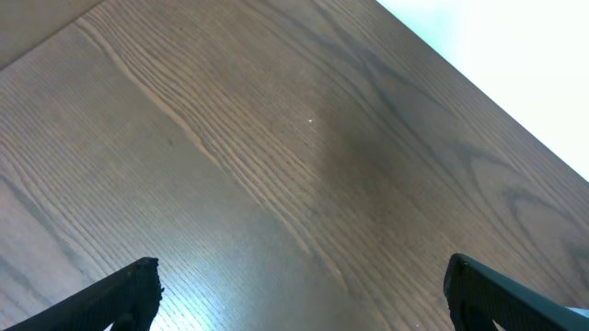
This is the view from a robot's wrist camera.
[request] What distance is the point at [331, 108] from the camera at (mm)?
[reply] 426
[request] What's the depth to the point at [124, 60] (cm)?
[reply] 40.8
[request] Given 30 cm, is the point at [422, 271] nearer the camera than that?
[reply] no
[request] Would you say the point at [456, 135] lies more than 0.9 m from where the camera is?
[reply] no
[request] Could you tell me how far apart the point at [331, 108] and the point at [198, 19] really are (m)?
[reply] 0.236
